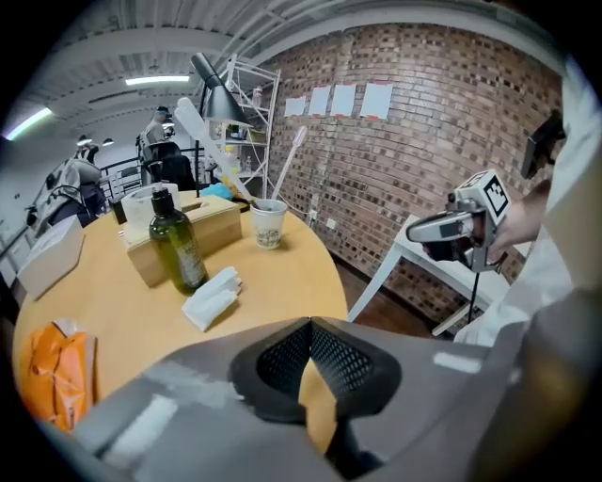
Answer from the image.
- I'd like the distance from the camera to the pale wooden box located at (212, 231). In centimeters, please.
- 25.0 cm
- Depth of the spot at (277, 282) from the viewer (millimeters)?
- 244 mm
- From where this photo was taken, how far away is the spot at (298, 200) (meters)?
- 1.614 m
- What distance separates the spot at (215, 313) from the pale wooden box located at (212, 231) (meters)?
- 0.162 m
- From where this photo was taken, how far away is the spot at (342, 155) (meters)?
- 1.088 m
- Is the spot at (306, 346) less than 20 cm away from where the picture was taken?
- yes
